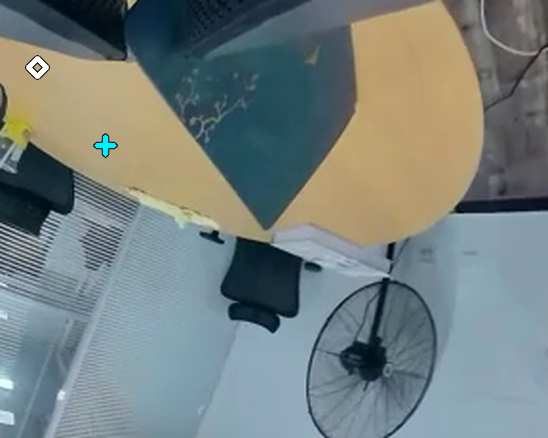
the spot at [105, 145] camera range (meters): 0.52
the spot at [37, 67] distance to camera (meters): 0.28
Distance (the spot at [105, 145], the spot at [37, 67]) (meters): 0.25
